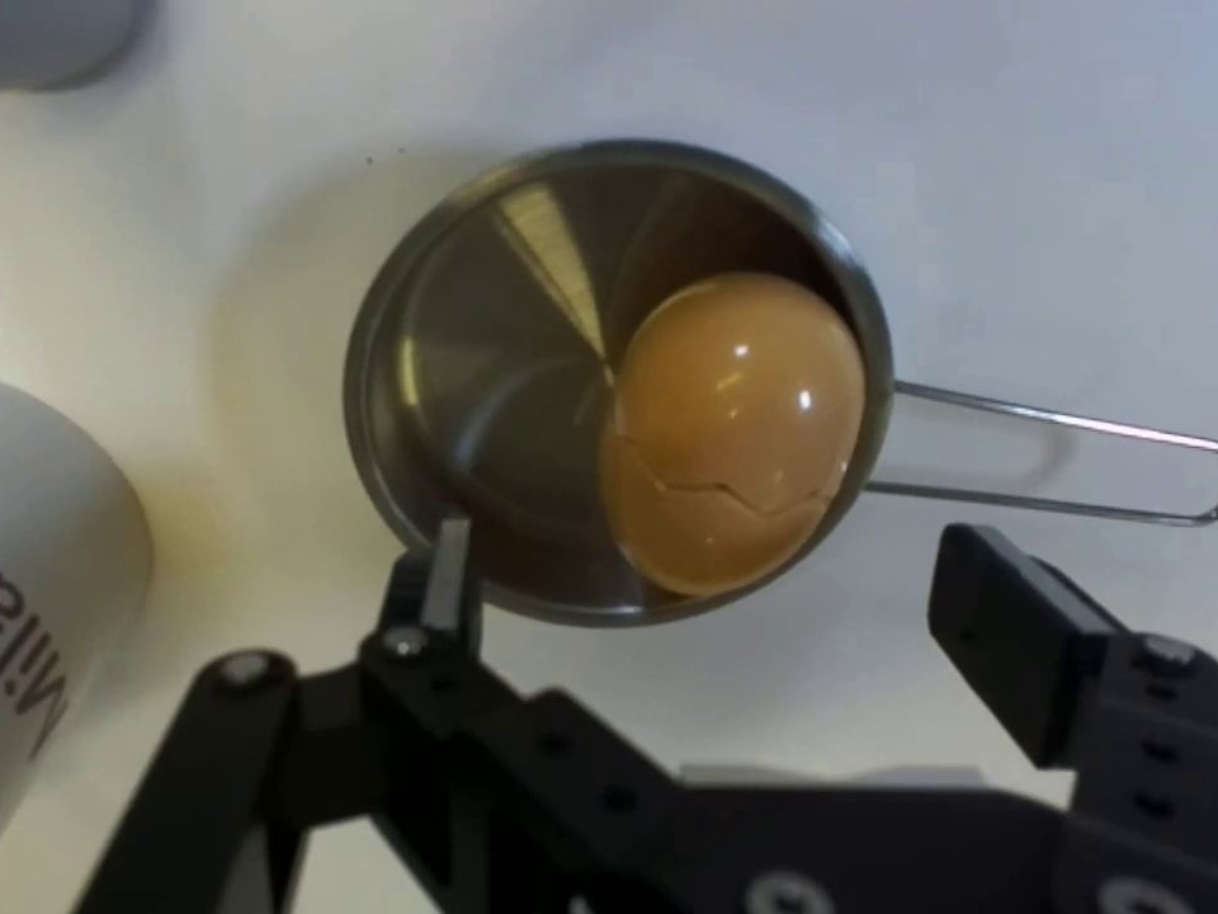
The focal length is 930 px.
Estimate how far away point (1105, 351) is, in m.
0.181
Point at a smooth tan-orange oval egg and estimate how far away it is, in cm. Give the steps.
Pixel: (737, 408)
Endpoints: (691, 594), (768, 276)
Apparent size = sqrt((768 - 691)^2 + (594 - 276)^2) = 327 px
True size: about 5.7 cm
Depth = focal length * true size / apparent size = 930 * 5.7 / 327 = 16.2 cm
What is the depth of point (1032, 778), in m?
0.237
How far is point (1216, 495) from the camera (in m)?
0.195
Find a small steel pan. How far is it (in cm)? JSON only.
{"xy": [523, 281], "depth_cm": 17.4}
